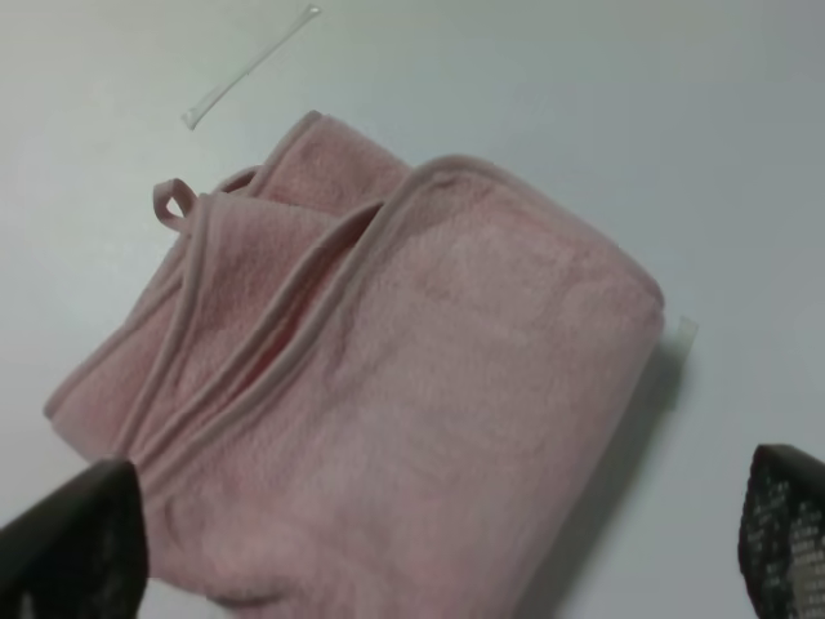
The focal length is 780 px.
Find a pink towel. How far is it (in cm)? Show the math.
Pixel: (365, 383)
Edges: (150, 281), (574, 498)
Size in the image = sqrt((574 - 150)**2 + (498 - 281)**2) = 476 px
Actual size ~ 19.3 cm
Depth = focal length * actual size / size in the image = 780 * 19.3 / 476 = 31.6 cm
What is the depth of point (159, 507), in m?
0.274
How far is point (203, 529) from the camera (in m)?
0.271
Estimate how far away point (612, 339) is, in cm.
28.0
